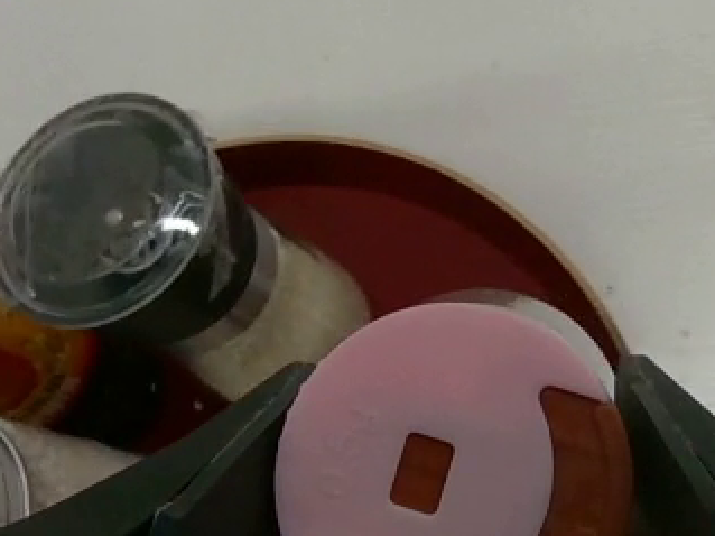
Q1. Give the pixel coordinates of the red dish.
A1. [453, 180]

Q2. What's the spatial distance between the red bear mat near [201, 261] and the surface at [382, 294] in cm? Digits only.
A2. Not in view

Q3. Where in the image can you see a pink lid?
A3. [431, 472]

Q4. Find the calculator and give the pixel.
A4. Not visible

